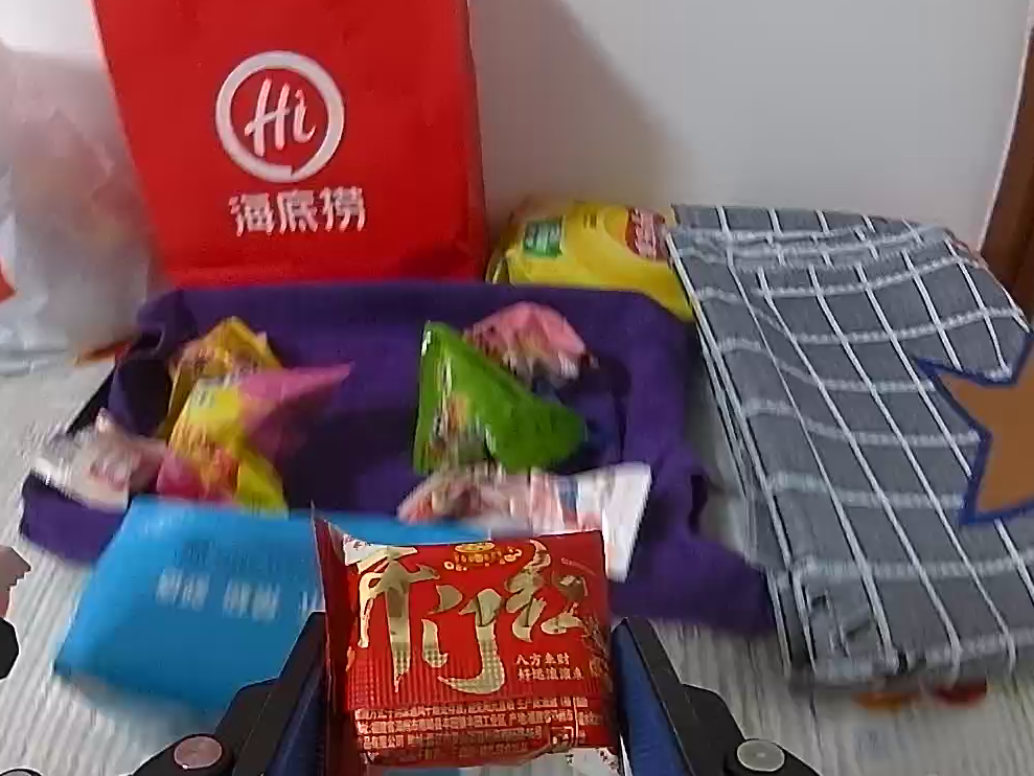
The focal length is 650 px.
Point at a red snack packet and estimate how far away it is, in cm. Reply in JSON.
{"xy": [467, 645], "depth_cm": 10.2}
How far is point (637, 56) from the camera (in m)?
0.380
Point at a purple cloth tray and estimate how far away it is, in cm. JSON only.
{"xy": [363, 342], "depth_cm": 40.5}
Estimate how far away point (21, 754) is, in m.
0.215
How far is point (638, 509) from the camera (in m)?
0.229
